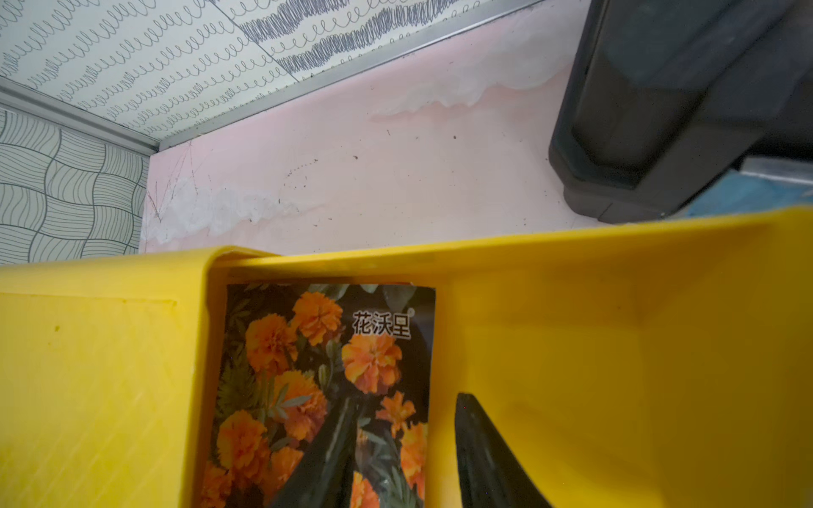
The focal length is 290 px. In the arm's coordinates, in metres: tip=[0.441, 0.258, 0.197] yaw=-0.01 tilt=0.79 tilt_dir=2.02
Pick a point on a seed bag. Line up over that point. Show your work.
Seed bag: at (316, 360)
Where the gripper would land: (415, 403)
Gap right in the picture ≈ -0.044 m
Gap up in the picture ≈ 0.012 m
Picture right, in the arm's axes = (cos(yaw), sin(yaw)) = (cos(-0.01), sin(-0.01)) = (1.000, -0.010)
Picture up, in the arm's axes = (-sin(yaw), cos(yaw)) = (0.010, 1.000)
Move = gap right × picture right + gap up × picture up = -0.044 × (1.000, -0.010) + 0.012 × (0.010, 1.000) = (-0.044, 0.012) m
New position = tip + move = (0.441, 0.258) + (-0.044, 0.012) = (0.397, 0.270) m
Distance to move = √((-0.044)² + 0.012²) = 0.046 m
Lined up already (within 0.02 m)? 0.046 ≥ 0.02, so no
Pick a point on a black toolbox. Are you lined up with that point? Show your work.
Black toolbox: at (659, 110)
Where the gripper would land: (415, 403)
Gap right in the picture ≈ 0.085 m
Gap up in the picture ≈ 0.092 m
Picture right, in the arm's axes = (cos(yaw), sin(yaw)) = (cos(-0.01), sin(-0.01)) = (1.000, -0.010)
Picture up, in the arm's axes = (-sin(yaw), cos(yaw)) = (0.010, 1.000)
Move = gap right × picture right + gap up × picture up = 0.085 × (1.000, -0.010) + 0.092 × (0.010, 1.000) = (0.086, 0.091) m
New position = tip + move = (0.441, 0.258) + (0.086, 0.091) = (0.527, 0.349) m
Distance to move = √(0.086² + 0.091²) = 0.125 m
Lined up (within 0.02 m)? 0.125 ≥ 0.02, so no
